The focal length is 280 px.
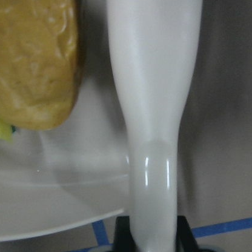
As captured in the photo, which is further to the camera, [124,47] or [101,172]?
[101,172]

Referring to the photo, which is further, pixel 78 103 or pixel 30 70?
pixel 78 103

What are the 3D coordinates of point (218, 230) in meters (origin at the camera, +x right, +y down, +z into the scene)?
(0.077, 0.087, 0.229)

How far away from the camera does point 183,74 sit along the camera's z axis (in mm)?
126

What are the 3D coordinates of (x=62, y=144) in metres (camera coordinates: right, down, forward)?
(-0.045, 0.013, 0.198)

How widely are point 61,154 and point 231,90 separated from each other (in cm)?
13.0

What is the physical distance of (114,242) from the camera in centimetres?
13.0

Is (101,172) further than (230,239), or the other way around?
(230,239)

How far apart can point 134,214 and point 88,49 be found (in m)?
0.12

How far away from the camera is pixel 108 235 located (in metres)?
0.24

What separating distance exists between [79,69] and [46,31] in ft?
0.08

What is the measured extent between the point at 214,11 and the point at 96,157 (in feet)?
0.42

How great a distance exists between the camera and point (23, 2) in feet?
0.43

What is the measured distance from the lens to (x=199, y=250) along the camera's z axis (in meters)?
0.12

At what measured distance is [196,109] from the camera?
205mm

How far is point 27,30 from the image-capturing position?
13.4cm

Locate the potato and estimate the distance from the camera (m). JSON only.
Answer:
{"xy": [23, 53], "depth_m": 0.135}

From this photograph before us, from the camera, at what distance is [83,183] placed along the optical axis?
0.20m
